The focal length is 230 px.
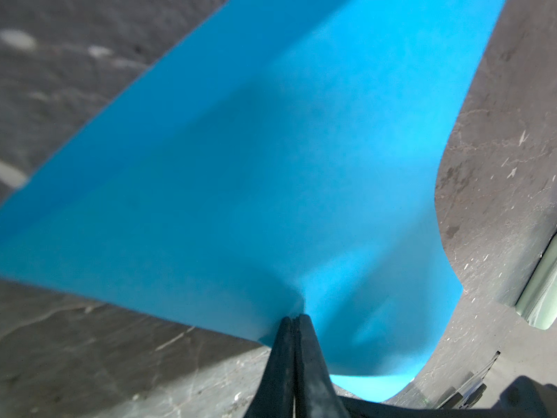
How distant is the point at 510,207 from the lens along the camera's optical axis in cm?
17.2

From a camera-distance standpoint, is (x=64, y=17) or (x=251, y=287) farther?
(x=251, y=287)

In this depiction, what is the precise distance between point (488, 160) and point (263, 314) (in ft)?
0.472

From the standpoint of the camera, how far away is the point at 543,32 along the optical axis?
9.8 cm

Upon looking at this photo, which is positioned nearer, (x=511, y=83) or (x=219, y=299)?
(x=219, y=299)

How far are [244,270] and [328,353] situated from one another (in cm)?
7.6

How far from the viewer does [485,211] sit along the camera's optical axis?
0.493ft

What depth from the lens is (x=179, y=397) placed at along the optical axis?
8.6cm

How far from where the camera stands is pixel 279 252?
0.259 feet

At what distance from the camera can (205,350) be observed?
82 mm

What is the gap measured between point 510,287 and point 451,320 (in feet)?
0.578

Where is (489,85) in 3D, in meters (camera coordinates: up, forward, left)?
(0.051, 0.095, -0.094)

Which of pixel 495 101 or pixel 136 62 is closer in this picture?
pixel 136 62

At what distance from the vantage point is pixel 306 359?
0.073m

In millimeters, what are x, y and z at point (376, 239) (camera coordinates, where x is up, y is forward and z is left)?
(-13, 101, -43)

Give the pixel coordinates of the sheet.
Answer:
(269, 163)

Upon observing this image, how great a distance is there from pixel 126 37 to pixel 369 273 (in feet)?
0.368

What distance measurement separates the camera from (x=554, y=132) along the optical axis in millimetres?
154
